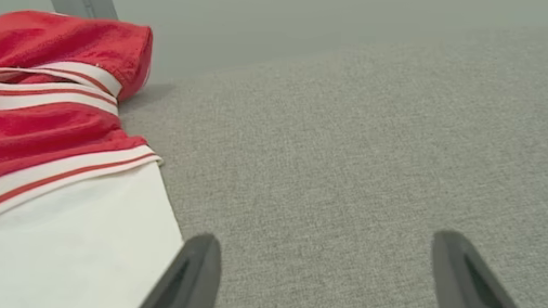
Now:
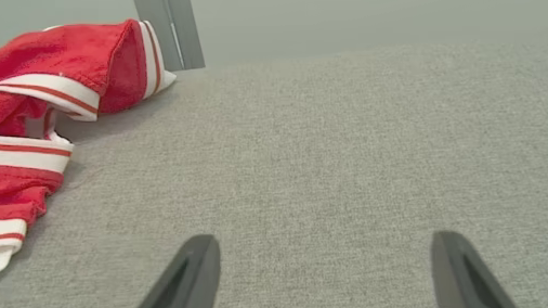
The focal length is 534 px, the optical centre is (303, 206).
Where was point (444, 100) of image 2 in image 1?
[360, 106]
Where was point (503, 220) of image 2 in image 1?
[411, 224]
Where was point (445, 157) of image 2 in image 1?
[358, 164]
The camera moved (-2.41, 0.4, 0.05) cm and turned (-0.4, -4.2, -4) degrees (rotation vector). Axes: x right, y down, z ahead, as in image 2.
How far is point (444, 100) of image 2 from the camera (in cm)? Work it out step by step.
Same point in image 1: (360, 106)
Lens distortion: small
Without the rotation = (360, 106) rotated by (0.4, 4.2, 4) degrees = (407, 107)
Parallax in x = 407 − 444 = -37 px
Pixels from centre = 407 − 303 = 104 px
Depth = (focal length × move right − pixels from centre × move ahead) ÷ parallax = (534 × (-2.41) − 104 × 0.05) ÷ (-37) = (-1286.94 − 5.2) ÷ (-37) = -1292.14 ÷ (-37) = 34.9 cm
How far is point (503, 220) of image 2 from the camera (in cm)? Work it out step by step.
Same point in image 1: (411, 224)
Lens distortion: small
Without the rotation = (411, 224) rotated by (0.4, 4.2, 4) degrees = (451, 230)
Parallax in x = 451 − 503 = -52 px
Pixels from centre = 451 − 303 = 148 px
Depth = (focal length × move right − pixels from centre × move ahead) ÷ parallax = (534 × (-2.41) − 148 × 0.05) ÷ (-52) = (-1286.94 − 7.4) ÷ (-52) = -1294.34 ÷ (-52) = 24.9 cm
